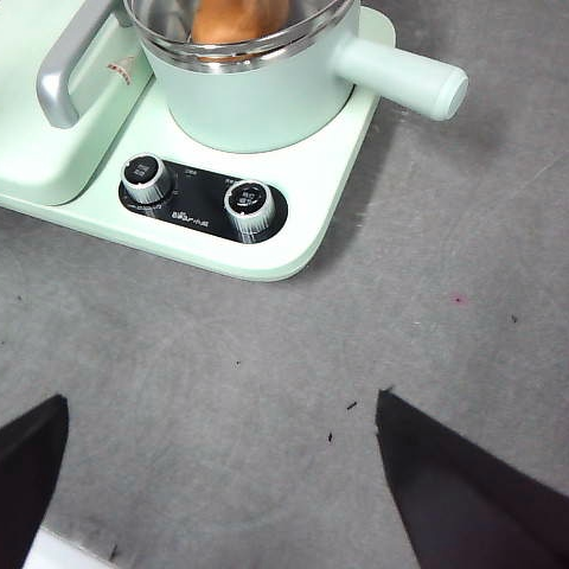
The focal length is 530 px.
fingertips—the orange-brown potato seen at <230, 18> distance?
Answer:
~310 millimetres.
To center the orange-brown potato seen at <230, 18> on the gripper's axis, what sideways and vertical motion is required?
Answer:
Right by 6 millimetres; up by 107 millimetres.
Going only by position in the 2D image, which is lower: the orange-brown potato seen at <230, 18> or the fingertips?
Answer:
The fingertips.
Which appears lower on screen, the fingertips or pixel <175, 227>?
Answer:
The fingertips.
